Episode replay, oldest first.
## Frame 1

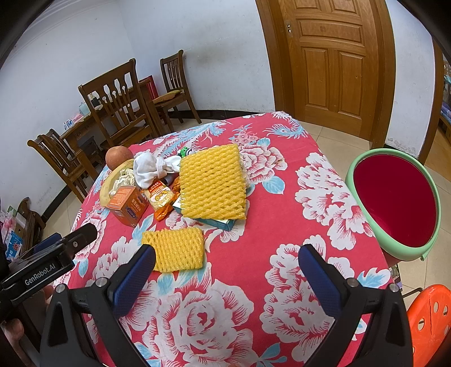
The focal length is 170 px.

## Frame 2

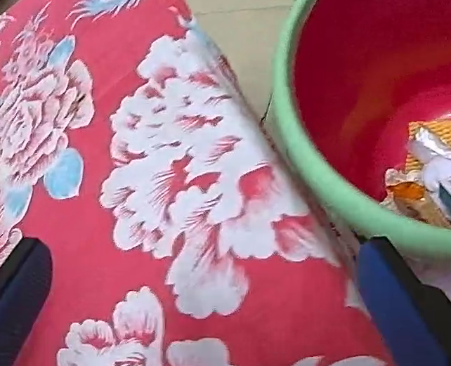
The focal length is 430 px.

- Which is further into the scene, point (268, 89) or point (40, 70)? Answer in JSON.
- {"result": "point (268, 89)"}
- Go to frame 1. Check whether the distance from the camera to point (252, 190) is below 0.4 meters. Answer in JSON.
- {"result": true}
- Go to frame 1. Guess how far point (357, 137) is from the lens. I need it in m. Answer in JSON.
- {"result_m": 1.177}
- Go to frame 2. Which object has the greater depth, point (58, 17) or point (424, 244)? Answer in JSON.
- {"result": "point (58, 17)"}
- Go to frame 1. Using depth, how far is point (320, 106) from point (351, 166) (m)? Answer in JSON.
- {"result_m": 1.353}
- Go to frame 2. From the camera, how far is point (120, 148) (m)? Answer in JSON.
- {"result_m": 0.248}
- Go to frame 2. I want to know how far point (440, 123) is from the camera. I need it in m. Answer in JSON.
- {"result_m": 0.425}
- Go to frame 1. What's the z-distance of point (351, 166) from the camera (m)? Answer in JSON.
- {"result_m": 0.266}
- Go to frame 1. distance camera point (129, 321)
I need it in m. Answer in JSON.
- {"result_m": 0.134}
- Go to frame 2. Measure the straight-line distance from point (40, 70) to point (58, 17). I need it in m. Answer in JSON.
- {"result_m": 0.069}
